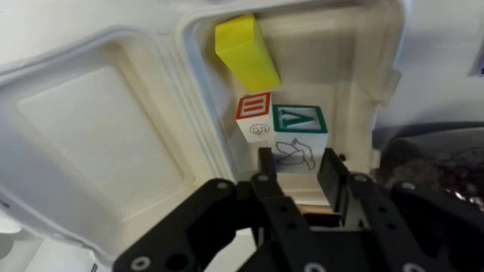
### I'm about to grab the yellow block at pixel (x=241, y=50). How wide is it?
approximately 3.2 centimetres

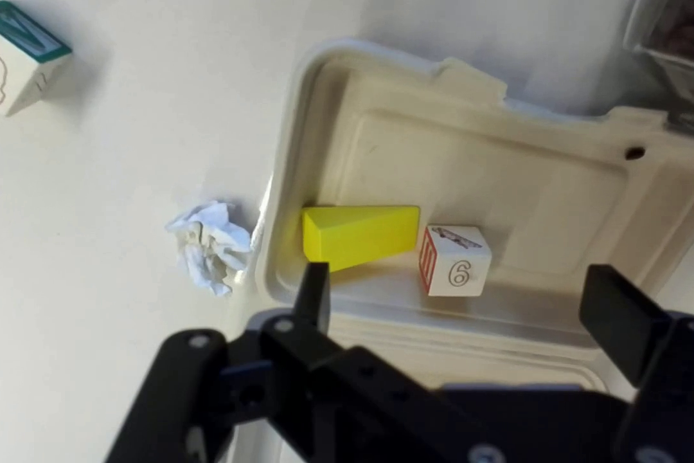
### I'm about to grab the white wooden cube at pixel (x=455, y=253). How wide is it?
approximately 4.0 centimetres

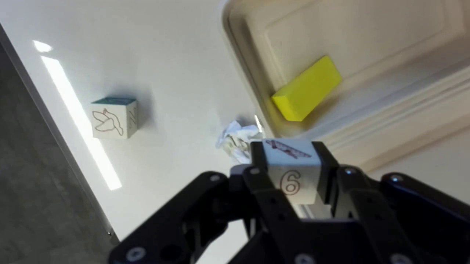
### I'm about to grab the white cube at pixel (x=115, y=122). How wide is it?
approximately 3.8 centimetres

